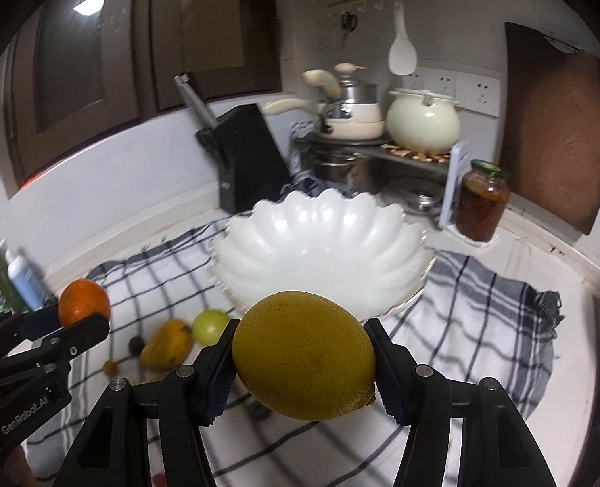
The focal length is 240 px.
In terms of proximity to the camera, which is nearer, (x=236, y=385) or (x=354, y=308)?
(x=236, y=385)

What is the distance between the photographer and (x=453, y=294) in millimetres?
274

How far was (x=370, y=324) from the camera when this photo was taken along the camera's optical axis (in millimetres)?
99

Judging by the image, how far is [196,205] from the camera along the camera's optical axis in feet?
1.768

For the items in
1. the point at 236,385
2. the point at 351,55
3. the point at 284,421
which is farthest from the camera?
the point at 351,55

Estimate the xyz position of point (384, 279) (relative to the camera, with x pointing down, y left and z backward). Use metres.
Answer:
(0.048, -0.113, -0.313)

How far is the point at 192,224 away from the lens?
51.2cm

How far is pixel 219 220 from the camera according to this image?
1.520 feet

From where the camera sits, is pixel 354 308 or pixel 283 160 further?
pixel 283 160

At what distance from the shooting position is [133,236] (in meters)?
0.460

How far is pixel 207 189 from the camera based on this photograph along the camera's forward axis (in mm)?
548

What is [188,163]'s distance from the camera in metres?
0.500

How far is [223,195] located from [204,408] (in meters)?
0.510

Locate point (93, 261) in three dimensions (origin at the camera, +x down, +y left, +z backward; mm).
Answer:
(32, 467, -406)

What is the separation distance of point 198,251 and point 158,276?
88 millimetres

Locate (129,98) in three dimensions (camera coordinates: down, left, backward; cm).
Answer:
(-31.2, 35.6, -35.1)

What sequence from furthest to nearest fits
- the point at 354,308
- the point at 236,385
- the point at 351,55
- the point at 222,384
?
the point at 351,55 > the point at 354,308 > the point at 236,385 > the point at 222,384

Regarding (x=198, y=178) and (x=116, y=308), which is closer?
(x=116, y=308)

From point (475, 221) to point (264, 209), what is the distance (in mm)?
385

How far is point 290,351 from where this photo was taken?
0.246ft

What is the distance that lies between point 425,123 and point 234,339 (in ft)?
1.540

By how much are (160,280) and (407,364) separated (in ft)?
1.294

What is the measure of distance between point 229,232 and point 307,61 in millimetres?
543
